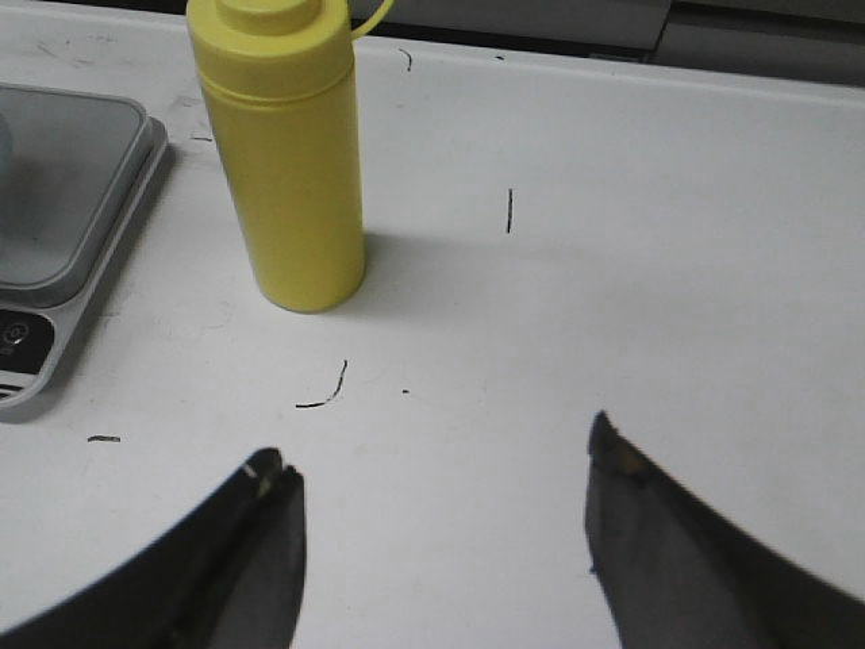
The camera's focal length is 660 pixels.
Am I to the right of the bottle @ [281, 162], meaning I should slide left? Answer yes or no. yes
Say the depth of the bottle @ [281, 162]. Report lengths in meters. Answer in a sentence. It's about 0.280 m away.
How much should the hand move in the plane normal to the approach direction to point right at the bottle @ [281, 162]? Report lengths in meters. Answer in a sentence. The gripper should go 0.066 m to the left and 0.030 m up.
